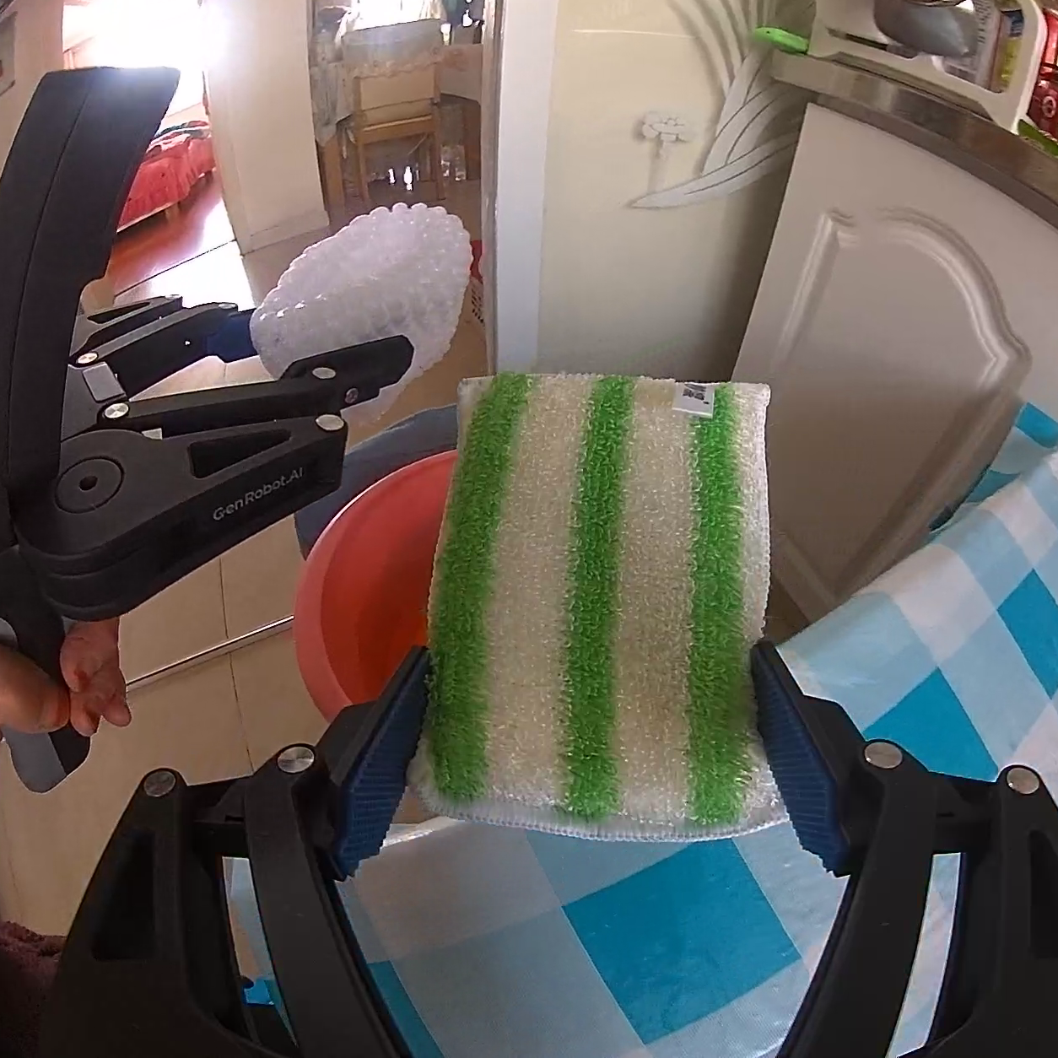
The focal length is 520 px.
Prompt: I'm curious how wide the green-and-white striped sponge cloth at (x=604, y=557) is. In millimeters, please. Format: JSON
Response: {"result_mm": 77}

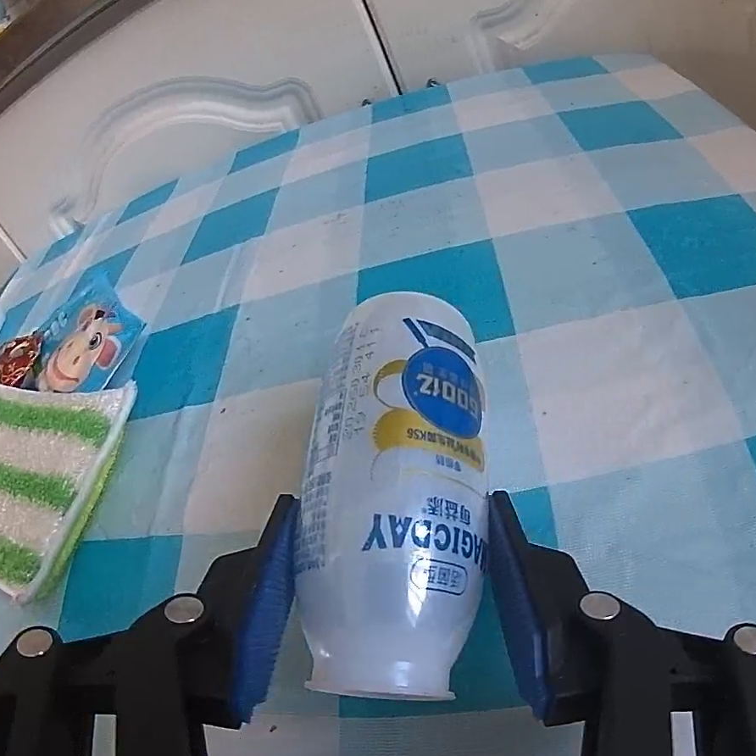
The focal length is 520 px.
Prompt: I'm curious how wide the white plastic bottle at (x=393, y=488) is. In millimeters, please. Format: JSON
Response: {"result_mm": 39}

